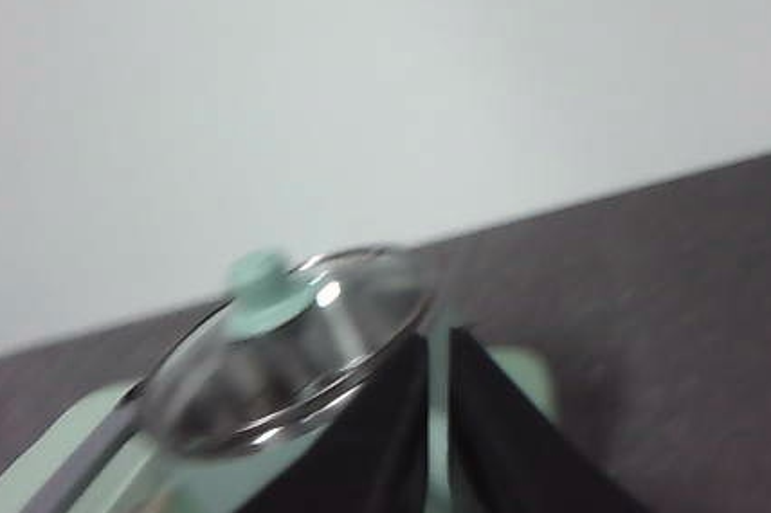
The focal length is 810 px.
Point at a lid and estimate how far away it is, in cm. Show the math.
Position in the image: (308, 369)
Edge pixels: (176, 452), (369, 249)
Size in pixels = √((369 - 176)² + (452 - 249)²) = 280 px
True size ≈ 14.1 cm
Depth = focal length · true size / size in pixels = 810 · 14.1 / 280 = 40.8 cm
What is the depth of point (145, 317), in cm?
94.9
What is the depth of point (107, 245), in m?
0.929
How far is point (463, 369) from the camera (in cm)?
10.5
